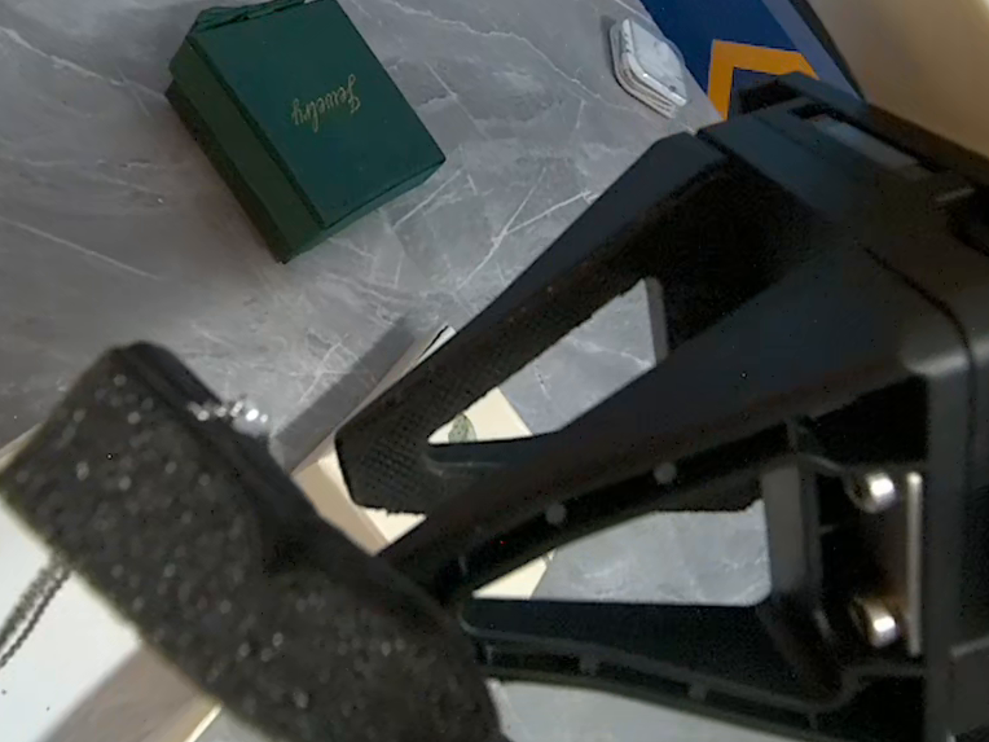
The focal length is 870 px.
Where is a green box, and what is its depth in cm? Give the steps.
Location: (293, 108)
Opposite edges: (225, 8), (364, 213)
Apparent size = √((364 − 225)² + (213 − 8)²) = 248 px
Actual size ≈ 9.5 cm
Distance = focal length × actual size ÷ apparent size = 870 × 9.5 ÷ 248 = 33.3 cm
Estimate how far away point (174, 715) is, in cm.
24.4
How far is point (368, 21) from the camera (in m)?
0.452
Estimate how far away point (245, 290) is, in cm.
32.8
